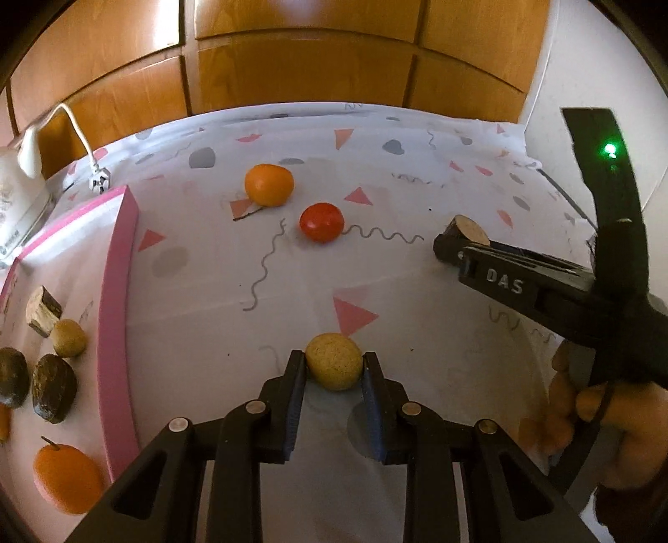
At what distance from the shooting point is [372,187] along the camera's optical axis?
23.0 cm

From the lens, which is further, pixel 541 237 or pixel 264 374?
pixel 541 237

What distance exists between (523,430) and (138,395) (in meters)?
0.214

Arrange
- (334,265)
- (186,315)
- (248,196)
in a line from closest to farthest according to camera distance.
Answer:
(186,315) → (334,265) → (248,196)

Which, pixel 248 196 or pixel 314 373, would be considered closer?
pixel 314 373

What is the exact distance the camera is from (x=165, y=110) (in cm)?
26.2

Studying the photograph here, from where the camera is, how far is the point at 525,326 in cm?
14.7

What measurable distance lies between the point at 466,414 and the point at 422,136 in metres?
0.330

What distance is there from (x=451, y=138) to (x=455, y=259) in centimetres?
25.5

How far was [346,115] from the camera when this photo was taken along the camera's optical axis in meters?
0.340

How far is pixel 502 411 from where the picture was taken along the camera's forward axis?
0.361 feet

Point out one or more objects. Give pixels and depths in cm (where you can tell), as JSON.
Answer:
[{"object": "red tomato-like fruit", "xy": [322, 222], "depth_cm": 16.5}, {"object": "pink-rimmed tray", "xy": [119, 293], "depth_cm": 11.8}, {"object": "small tan ball", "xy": [69, 338]}, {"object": "stem", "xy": [49, 441]}, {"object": "cord", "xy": [100, 181]}, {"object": "cut wooden chunk", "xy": [43, 310]}]

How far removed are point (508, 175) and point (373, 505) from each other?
46.0 centimetres

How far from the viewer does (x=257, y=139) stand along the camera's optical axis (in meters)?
0.234

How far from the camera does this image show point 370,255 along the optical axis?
0.175 meters

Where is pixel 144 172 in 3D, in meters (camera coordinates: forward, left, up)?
(0.206, 0.207, 0.131)

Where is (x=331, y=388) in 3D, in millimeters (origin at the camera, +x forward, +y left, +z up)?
(108, 0, -43)

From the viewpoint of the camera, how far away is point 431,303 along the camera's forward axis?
0.505ft
